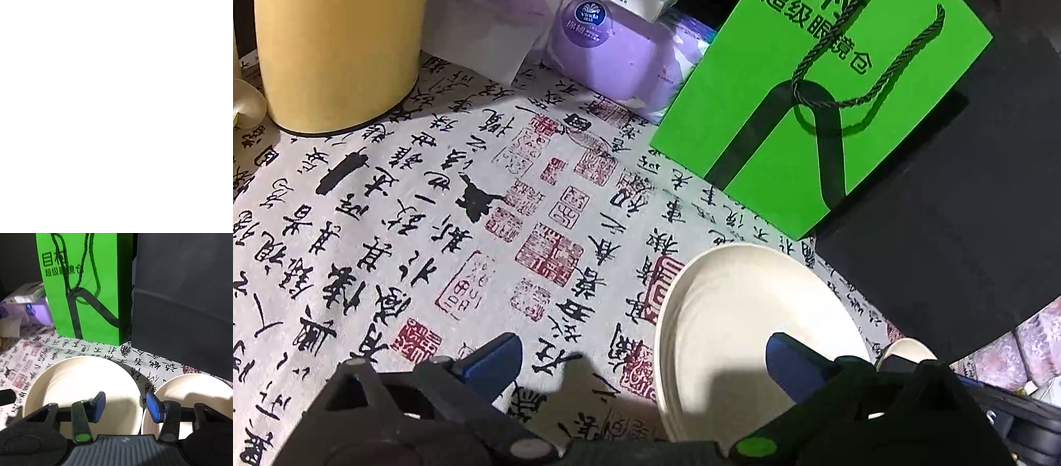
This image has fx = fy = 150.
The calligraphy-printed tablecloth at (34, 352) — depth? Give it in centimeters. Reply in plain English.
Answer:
That's 32.4 cm.
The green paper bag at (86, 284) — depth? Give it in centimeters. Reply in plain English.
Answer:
That's 24.5 cm.
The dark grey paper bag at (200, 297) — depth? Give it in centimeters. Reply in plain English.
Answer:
That's 18.3 cm.
